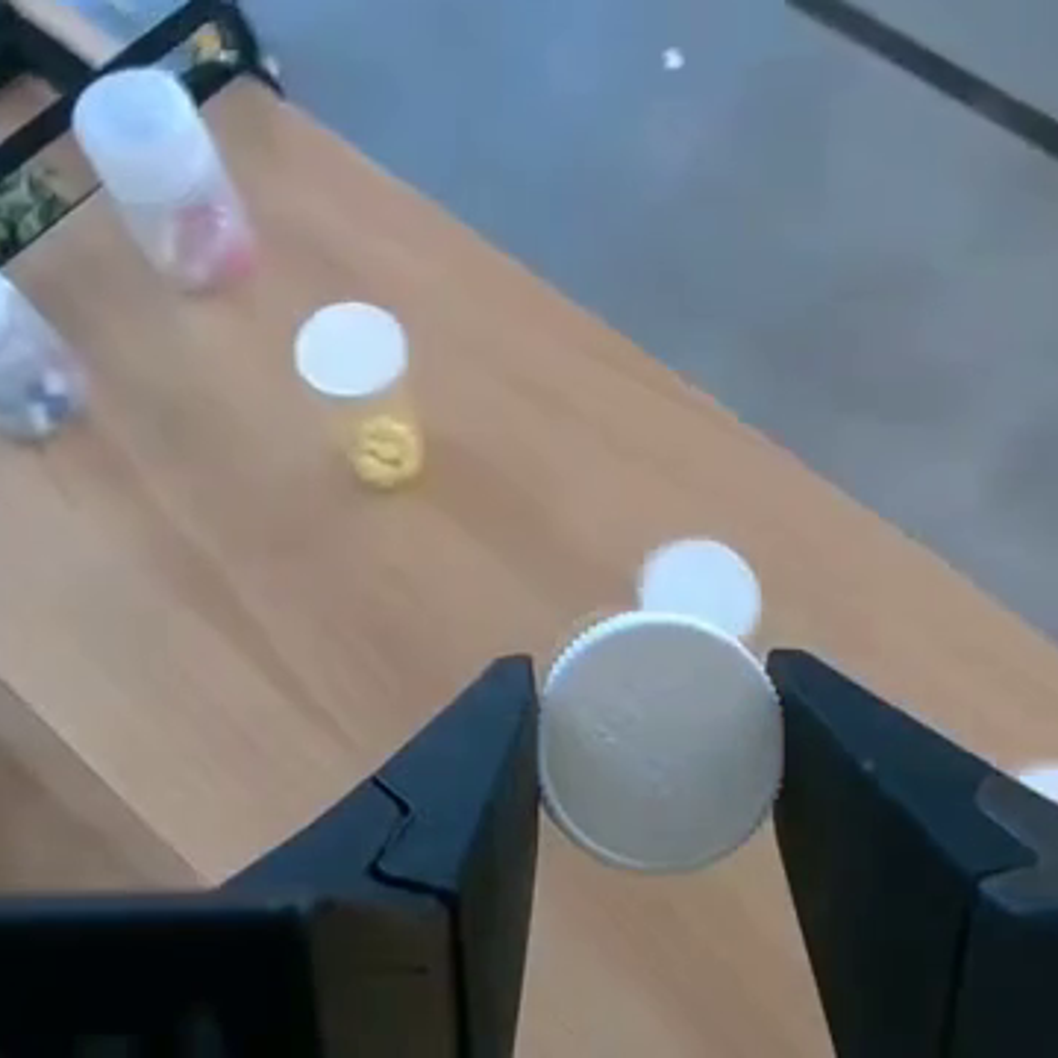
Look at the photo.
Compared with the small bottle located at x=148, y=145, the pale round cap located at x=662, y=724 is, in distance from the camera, closer.
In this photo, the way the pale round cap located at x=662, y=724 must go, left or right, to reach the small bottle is left.
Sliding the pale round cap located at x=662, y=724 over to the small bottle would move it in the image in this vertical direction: up.
